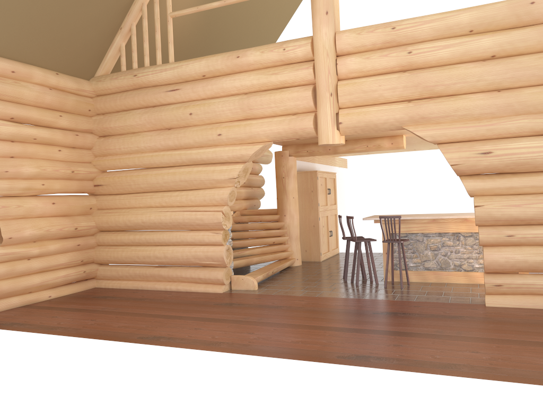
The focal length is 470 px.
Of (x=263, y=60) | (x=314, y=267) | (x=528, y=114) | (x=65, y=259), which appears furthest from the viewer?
(x=314, y=267)

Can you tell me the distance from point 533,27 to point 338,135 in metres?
3.20

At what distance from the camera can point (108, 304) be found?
8218 mm

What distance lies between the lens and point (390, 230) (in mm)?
8517

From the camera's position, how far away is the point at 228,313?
7.19 meters

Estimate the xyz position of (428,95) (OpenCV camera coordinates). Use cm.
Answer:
(246, -169, 736)

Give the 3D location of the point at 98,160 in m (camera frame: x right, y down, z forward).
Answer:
(-3.68, -0.92, 9.99)

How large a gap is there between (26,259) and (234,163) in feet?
13.7

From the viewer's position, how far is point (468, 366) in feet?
15.1

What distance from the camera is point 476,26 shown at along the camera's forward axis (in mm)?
7051

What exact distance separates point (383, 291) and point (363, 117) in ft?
10.1

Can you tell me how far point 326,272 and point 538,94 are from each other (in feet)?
18.4

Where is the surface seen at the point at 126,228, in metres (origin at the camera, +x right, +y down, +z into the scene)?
(-2.98, 0.51, 9.66)

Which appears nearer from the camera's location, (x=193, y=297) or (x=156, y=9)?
(x=193, y=297)

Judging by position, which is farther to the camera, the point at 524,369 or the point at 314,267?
the point at 314,267

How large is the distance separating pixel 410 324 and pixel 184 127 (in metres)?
5.56

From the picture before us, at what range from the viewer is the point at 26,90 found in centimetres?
847

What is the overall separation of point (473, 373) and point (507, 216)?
3204 mm

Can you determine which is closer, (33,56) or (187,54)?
(33,56)

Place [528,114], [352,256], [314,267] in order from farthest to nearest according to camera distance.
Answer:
[352,256]
[314,267]
[528,114]

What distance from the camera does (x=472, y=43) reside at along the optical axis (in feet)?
23.2

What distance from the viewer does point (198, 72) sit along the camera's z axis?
29.5 ft

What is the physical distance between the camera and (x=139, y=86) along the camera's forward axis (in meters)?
9.60
